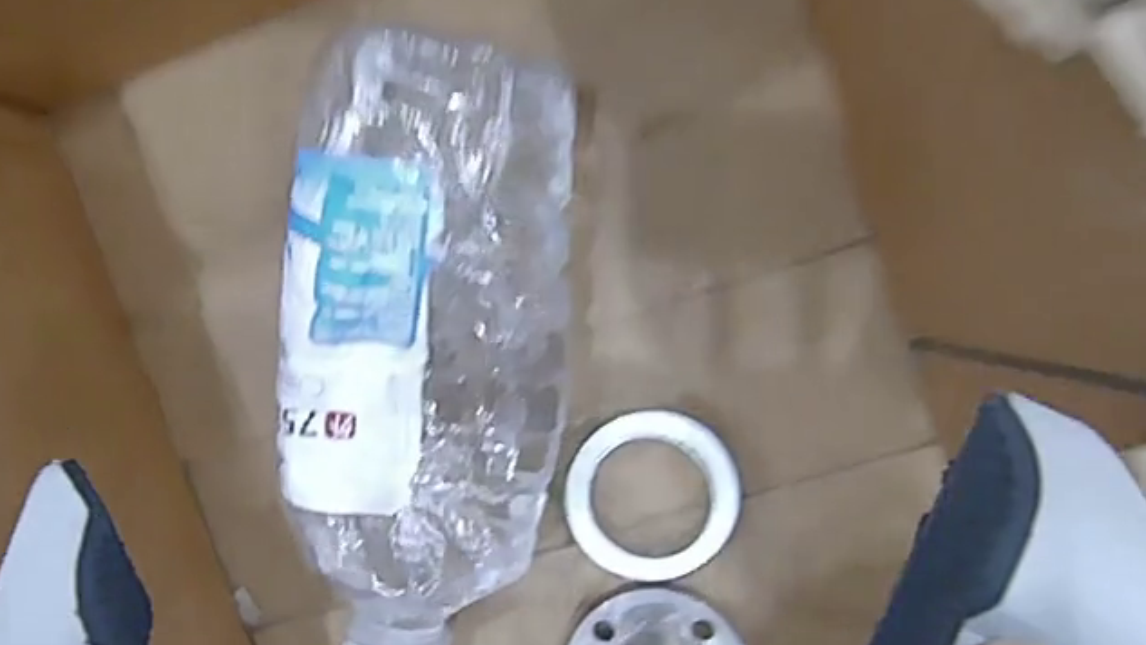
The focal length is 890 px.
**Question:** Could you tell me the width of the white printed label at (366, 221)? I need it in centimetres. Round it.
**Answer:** 4 centimetres.

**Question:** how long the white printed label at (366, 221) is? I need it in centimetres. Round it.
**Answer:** 9 centimetres.

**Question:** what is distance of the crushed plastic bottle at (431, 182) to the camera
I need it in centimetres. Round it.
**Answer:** 22 centimetres.

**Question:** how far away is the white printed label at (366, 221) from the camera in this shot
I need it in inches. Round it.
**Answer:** 8 inches.

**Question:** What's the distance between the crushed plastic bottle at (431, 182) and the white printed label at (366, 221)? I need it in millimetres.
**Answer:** 21 millimetres.

